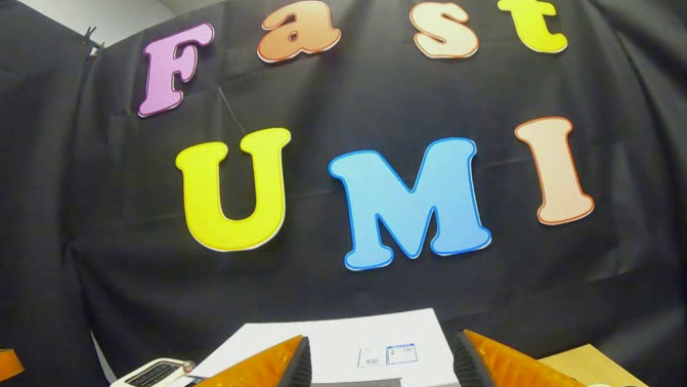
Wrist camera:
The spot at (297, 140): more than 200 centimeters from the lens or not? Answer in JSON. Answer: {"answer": false}
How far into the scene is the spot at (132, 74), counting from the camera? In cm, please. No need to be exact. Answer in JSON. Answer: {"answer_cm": 80}
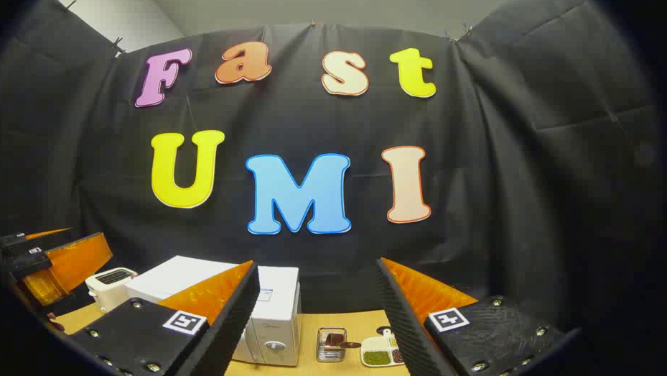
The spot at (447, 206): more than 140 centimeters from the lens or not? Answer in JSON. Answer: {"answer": false}
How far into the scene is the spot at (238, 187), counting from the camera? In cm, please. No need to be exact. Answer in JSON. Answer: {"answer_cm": 73}
